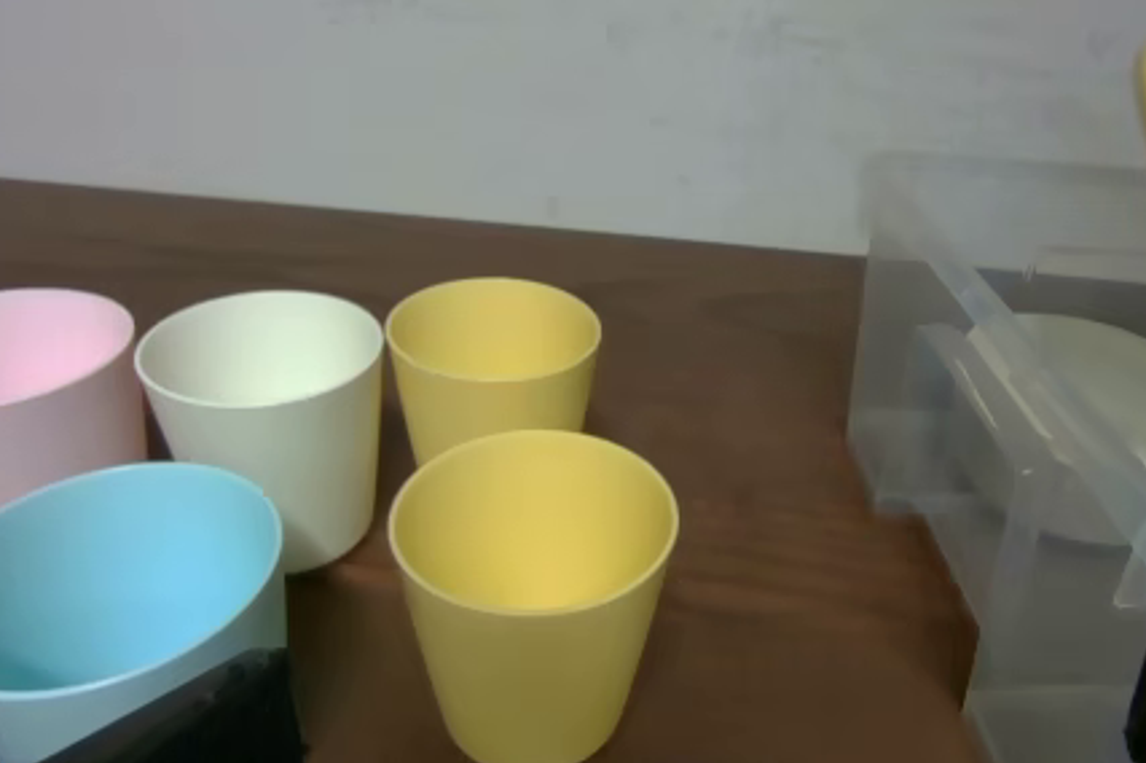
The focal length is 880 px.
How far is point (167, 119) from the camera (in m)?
0.559
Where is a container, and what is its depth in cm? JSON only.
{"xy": [1005, 240], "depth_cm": 39.4}
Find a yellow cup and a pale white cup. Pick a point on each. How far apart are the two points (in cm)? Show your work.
Yellow cup: pixel (535, 517), depth ≈ 27.2 cm
Pale white cup: pixel (258, 364), depth ≈ 32.5 cm
Difference in the image plane ≈ 12.4 cm
Depth difference = 32.5 - 27.2 = 5.3 cm
Straight-line distance = √(difference in the image plane² + depth difference²) = √(12.4² + 5.3²) = 13.5 cm
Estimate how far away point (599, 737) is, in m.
0.266
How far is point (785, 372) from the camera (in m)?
0.476
